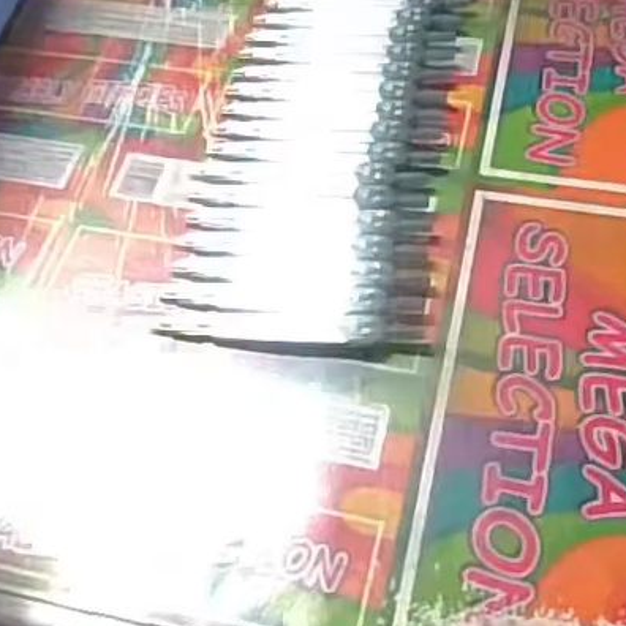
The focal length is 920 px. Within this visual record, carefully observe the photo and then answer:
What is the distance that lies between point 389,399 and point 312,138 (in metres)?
0.149

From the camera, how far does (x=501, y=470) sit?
348 millimetres

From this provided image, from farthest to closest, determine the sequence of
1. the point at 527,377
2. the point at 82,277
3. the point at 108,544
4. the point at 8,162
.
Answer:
1. the point at 8,162
2. the point at 82,277
3. the point at 527,377
4. the point at 108,544

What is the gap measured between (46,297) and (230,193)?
0.097 metres

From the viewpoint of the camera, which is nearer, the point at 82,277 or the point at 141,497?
the point at 141,497

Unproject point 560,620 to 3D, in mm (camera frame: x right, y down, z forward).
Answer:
(83, 103, 312)

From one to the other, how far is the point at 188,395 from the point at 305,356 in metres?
0.050

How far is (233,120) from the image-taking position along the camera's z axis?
46.3 centimetres

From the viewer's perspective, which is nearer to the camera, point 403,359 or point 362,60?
point 403,359

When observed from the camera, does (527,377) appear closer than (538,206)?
Yes

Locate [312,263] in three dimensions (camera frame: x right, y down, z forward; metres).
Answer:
(0.000, -0.022, 0.401)

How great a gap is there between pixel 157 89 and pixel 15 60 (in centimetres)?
8.8

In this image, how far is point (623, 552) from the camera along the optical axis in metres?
0.326

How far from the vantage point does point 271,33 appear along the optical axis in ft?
1.642

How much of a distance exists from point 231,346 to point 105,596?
0.111 meters

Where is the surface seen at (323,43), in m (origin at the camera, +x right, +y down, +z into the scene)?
(0.005, -0.145, 0.489)

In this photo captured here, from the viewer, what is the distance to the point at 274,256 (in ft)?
1.331

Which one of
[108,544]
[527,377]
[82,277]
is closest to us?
[108,544]

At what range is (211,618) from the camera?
0.317m

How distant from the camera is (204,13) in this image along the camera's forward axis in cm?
51.9

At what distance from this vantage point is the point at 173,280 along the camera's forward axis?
0.406 meters

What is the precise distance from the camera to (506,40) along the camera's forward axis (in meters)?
0.490

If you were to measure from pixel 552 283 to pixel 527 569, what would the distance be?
128 mm
